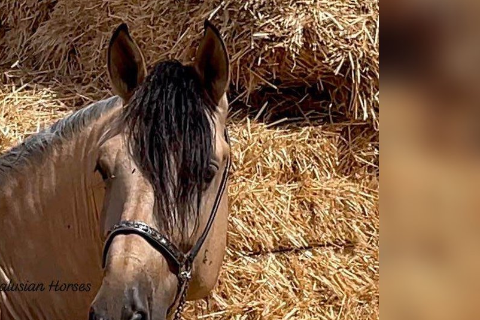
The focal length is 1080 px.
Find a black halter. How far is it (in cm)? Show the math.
Pixel: (167, 245)
Edge pixels: (103, 265), (229, 171)
Apparent size = √((229 − 103)² + (265 − 171)²) = 157 px
True size ≈ 27.0 cm
Depth = focal length × true size / apparent size = 1080 × 27.0 / 157 = 185.7 cm
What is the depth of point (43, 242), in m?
2.07
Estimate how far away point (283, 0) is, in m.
2.72
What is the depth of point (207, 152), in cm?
189.6
